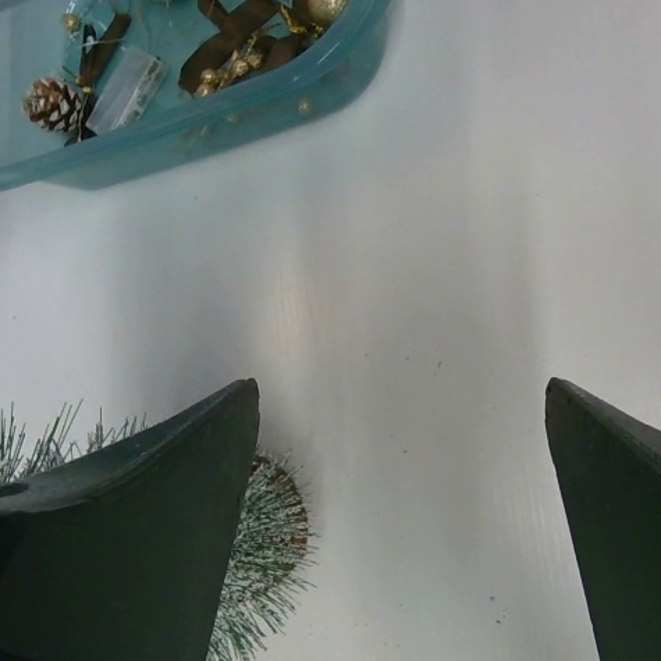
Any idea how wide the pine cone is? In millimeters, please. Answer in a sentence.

A gripper closing on the pine cone needs an opening of about 46 millimeters.

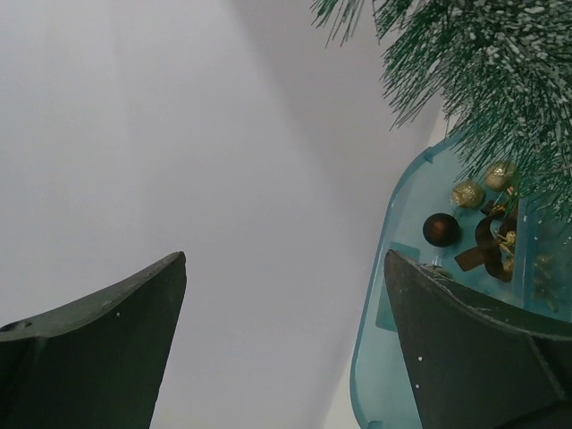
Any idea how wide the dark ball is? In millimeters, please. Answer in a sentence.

A gripper closing on the dark ball needs an opening of about 46 millimeters.

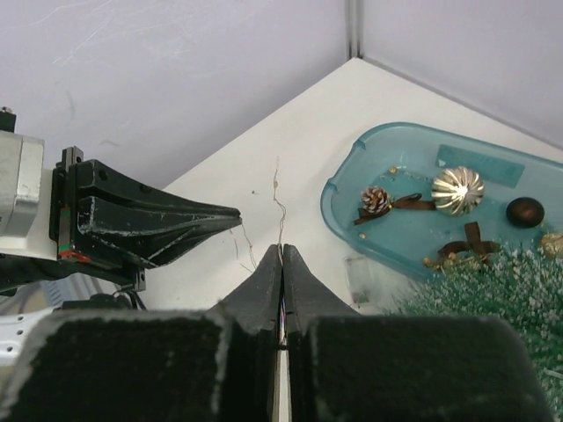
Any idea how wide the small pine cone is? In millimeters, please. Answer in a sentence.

A gripper closing on the small pine cone needs an opening of about 44 millimeters.

